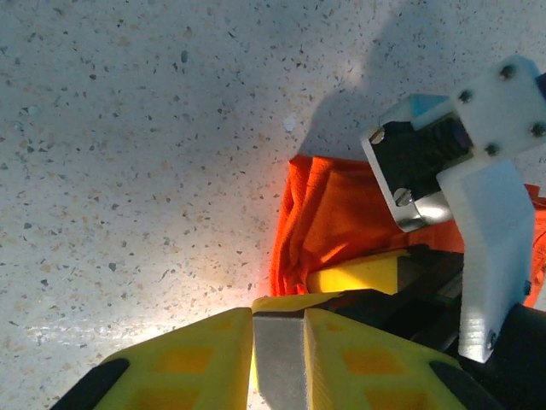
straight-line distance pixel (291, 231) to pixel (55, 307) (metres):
0.117
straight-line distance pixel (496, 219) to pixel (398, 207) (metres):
0.026
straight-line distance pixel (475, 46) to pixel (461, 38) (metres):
0.016
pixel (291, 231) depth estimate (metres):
0.179
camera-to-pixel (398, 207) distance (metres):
0.103
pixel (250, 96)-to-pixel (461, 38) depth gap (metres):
0.058
